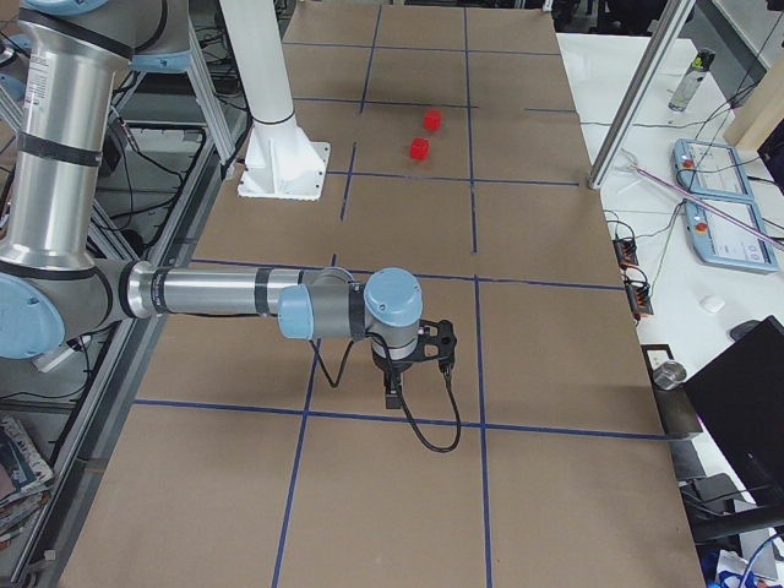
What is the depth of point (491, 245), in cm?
131.2
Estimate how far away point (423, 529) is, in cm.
88.9
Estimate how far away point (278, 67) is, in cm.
116.8
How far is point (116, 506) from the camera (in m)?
0.91
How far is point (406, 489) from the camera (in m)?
0.93
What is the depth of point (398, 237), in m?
1.32
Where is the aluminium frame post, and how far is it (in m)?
(673, 20), 1.019 m
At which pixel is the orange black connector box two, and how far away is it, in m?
(637, 290), 1.295 m
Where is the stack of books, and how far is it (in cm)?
(26, 482), 152.6 cm
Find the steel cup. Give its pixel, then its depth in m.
(669, 375), 1.089 m
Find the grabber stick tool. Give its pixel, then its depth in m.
(763, 233), 1.426 m
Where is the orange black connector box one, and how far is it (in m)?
(625, 248), 1.385 m
